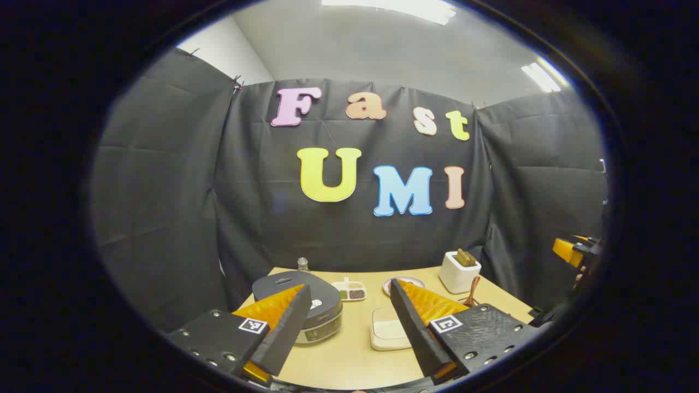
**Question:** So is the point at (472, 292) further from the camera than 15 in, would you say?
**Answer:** Yes.

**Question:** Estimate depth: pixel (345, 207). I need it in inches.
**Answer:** Roughly 37.6 in.

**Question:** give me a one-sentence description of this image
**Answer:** A fisheye view from a gripper shows a light wooden table with kitchen-type items on it, in front of black curtains decorated with big colorful letters.

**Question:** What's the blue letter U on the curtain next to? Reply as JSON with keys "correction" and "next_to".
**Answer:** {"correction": "the U is yellow, not blue", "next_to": "a blue letter M"}

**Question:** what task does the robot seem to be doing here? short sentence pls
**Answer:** The open gripper seems to be poised over a tabletop of kitchen-type items, but the exact task isn't clear.

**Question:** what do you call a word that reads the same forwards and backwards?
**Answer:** It's called a palindrome.

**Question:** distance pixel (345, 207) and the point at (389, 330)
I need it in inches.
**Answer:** Roughly 28.3 in.

